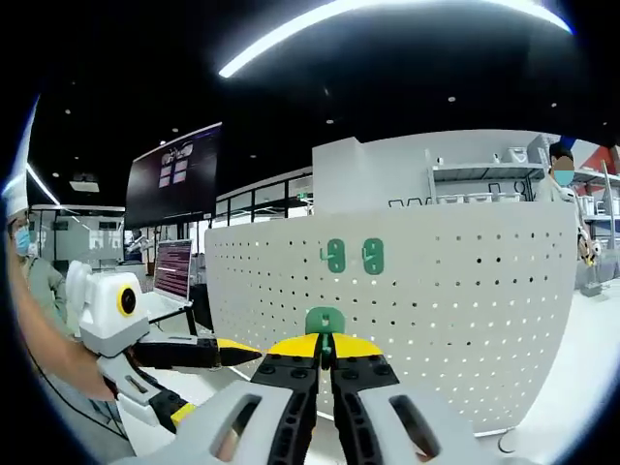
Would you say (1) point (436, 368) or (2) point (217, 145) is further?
(2) point (217, 145)

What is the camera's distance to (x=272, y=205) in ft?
14.41

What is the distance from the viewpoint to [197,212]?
1.895 ft

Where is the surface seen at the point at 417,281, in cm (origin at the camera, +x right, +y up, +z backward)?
(11.1, -5.0, -21.7)

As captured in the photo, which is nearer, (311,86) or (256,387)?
(256,387)

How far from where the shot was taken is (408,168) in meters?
2.49

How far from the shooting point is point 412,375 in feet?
0.69

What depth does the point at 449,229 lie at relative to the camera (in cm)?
19.7

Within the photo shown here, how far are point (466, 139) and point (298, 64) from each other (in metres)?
2.31

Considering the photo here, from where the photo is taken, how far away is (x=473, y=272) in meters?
0.18

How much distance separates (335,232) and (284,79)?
235.9cm

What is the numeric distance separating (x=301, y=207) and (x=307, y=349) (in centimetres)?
398.2

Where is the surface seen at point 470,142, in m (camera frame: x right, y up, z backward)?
(2.014, 1.287, -2.010)

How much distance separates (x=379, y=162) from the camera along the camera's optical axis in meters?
2.70

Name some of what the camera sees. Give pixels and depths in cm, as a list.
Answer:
- board [465, 319]: 18.3 cm
- green hook [325, 321]: 12.3 cm

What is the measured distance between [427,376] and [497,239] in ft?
0.63

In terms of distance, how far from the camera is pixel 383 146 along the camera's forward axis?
267.1 cm

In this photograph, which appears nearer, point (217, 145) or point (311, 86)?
point (217, 145)
